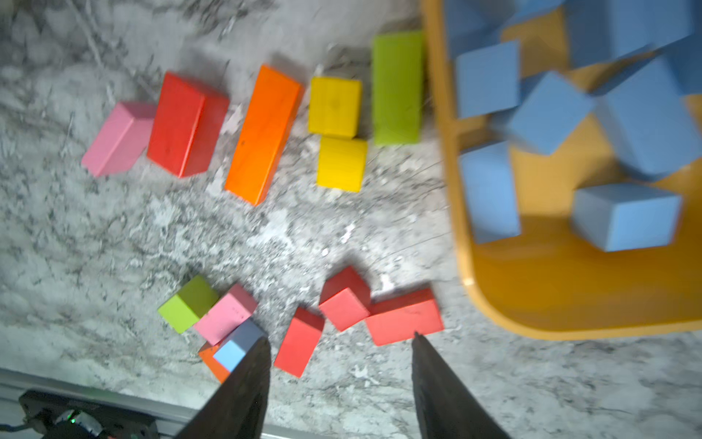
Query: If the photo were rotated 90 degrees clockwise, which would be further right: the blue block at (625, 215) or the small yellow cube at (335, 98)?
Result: the small yellow cube
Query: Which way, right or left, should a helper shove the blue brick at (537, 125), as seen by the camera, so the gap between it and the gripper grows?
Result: right
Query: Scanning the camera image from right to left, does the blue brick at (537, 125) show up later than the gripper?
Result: no
